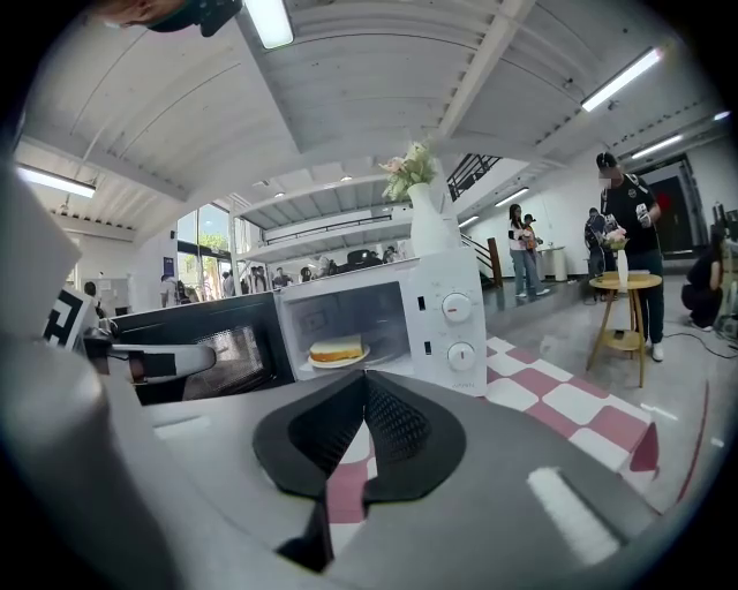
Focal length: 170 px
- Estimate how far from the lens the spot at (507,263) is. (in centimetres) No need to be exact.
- Around 395 cm
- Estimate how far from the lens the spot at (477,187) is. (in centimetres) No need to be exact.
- Around 363 cm
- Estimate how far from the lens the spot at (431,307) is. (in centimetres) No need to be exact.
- Around 25 cm
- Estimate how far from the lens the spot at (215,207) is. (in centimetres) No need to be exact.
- Around 372 cm
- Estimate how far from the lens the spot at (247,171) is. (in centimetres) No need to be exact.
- Around 174 cm
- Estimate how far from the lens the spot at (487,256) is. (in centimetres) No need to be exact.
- Around 416 cm
